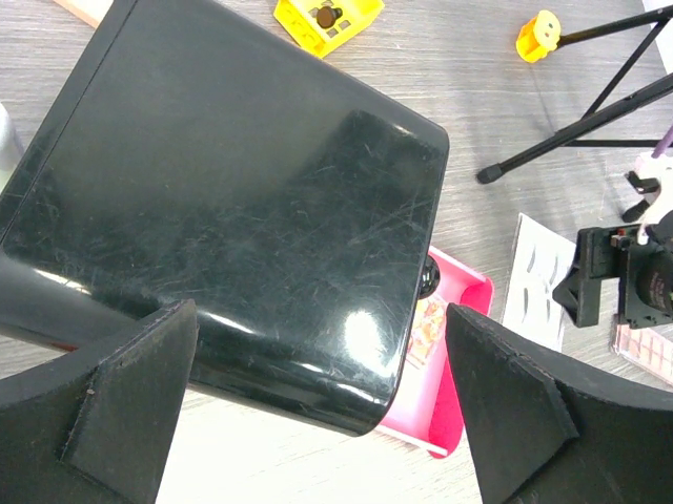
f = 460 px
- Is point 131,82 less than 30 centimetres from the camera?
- Yes.
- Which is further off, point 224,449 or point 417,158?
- Point 224,449.
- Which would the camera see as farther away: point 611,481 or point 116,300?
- Point 116,300.
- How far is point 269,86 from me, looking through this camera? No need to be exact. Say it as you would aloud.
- Twenty-three centimetres.
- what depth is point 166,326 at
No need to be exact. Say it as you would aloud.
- Twelve centimetres.
